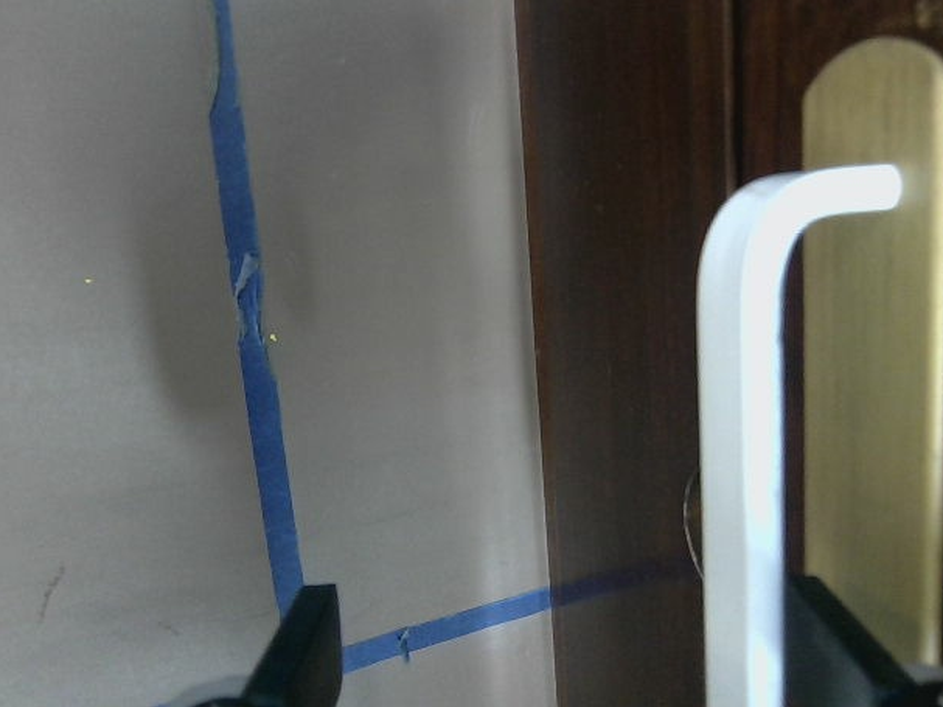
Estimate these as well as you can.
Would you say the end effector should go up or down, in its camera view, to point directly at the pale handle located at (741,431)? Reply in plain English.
Shift up.
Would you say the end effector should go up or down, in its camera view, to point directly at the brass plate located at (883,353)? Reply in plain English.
Shift up.
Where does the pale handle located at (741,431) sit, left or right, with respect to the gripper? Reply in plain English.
I'm going with right.
